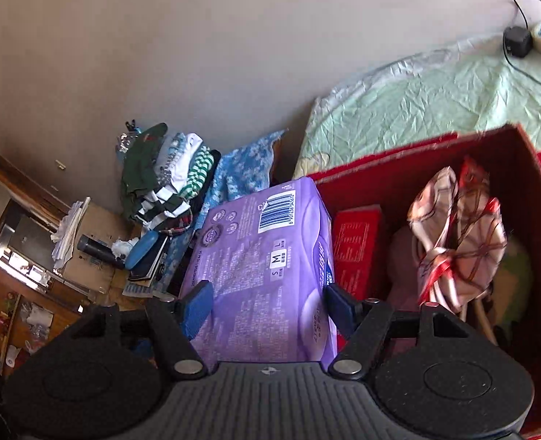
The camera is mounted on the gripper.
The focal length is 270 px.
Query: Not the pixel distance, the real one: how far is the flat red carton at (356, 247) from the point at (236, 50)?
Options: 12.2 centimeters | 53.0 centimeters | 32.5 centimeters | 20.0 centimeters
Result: 53.0 centimeters
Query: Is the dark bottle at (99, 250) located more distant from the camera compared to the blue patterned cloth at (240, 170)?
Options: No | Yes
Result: Yes
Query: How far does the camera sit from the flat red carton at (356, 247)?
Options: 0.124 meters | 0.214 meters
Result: 0.214 meters
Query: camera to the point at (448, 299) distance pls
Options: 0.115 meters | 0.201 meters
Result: 0.115 meters
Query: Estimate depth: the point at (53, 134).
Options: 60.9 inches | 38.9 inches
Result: 38.9 inches
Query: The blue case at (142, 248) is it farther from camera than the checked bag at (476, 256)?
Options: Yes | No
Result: Yes
